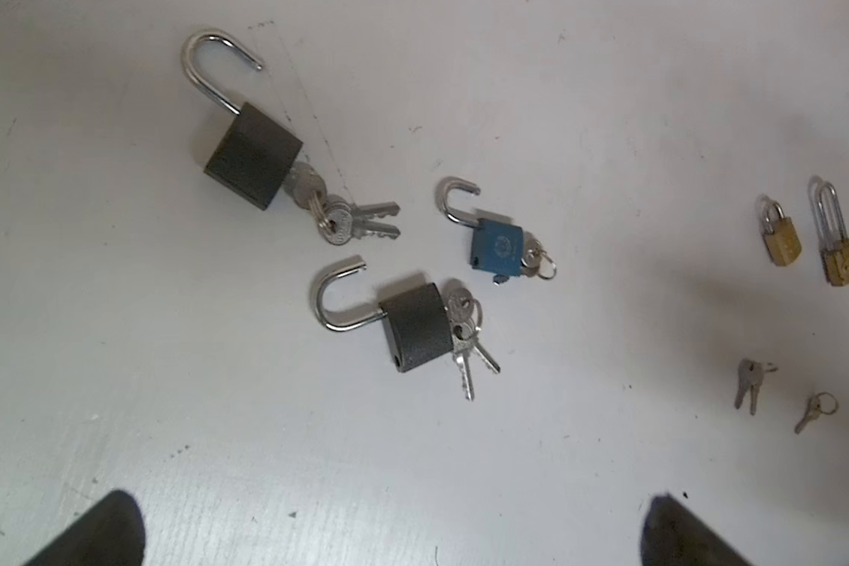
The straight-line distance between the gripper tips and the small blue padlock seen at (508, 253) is seven inches.
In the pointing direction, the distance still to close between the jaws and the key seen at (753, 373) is eight inches.
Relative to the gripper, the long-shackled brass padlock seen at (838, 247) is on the right.
